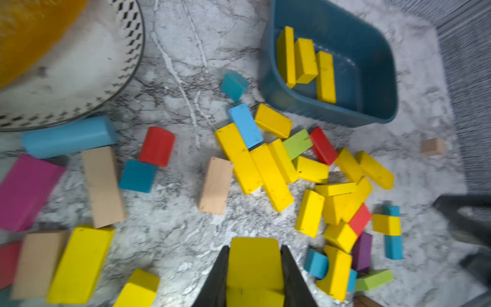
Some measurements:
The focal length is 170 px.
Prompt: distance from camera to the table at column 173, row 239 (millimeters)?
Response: ~199 millimeters.

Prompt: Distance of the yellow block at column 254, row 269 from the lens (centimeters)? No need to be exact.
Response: ~8 centimeters.

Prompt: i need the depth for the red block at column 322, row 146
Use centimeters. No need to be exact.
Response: ~28 centimeters.

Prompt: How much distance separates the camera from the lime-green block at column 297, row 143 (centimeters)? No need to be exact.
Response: ~26 centimeters.

